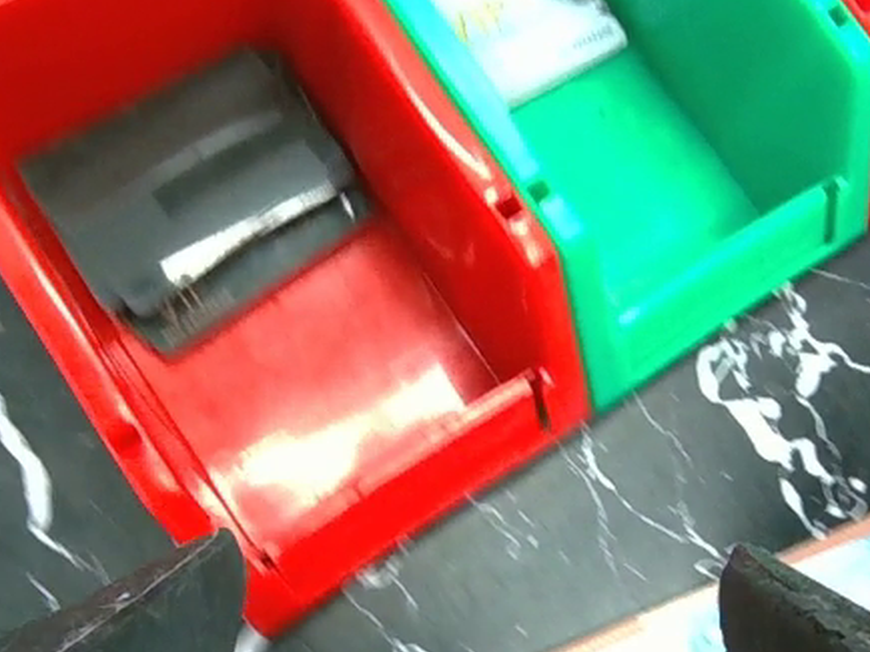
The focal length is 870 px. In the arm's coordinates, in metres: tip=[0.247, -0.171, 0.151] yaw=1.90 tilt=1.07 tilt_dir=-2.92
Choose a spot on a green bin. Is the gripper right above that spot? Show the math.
Green bin: pixel (688, 157)
Spot straight below the gripper: (396, 582)
Gap right in the image ~ 0.105 m
Gap up in the image ~ 0.160 m
Image right, in the arm's axes = (cos(yaw), sin(yaw)) = (cos(1.90), sin(1.90)) = (-0.323, 0.946)
Image up, in the arm's axes = (-sin(yaw), cos(yaw)) = (-0.946, -0.323)
Move = gap right * image right + gap up * image up = 0.105 * (-0.323, 0.946) + 0.160 * (-0.946, -0.323) = (-0.185, 0.048) m
Goal = tip + move = (0.247, -0.171) + (-0.185, 0.048) = (0.062, -0.123) m
Distance to move = sqrt((-0.185)**2 + 0.048**2) = 0.191 m
Lined up (within 0.02 m)? 0.191 >= 0.02, so no
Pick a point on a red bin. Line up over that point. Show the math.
Red bin: pixel (305, 434)
Spot straight below the gripper: (396, 582)
Gap right in the image ~ -0.030 m
Gap up in the image ~ 0.048 m
Image right, in the arm's axes = (cos(yaw), sin(yaw)) = (cos(1.90), sin(1.90)) = (-0.323, 0.946)
Image up, in the arm's axes = (-sin(yaw), cos(yaw)) = (-0.946, -0.323)
Move = gap right * image right + gap up * image up = -0.030 * (-0.323, 0.946) + 0.048 * (-0.946, -0.323) = (-0.036, -0.044) m
Goal = tip + move = (0.247, -0.171) + (-0.036, -0.044) = (0.211, -0.215) m
Distance to move = sqrt((-0.036)**2 + (-0.044)**2) = 0.057 m
Already lined up (within 0.02 m)? 0.057 >= 0.02, so no
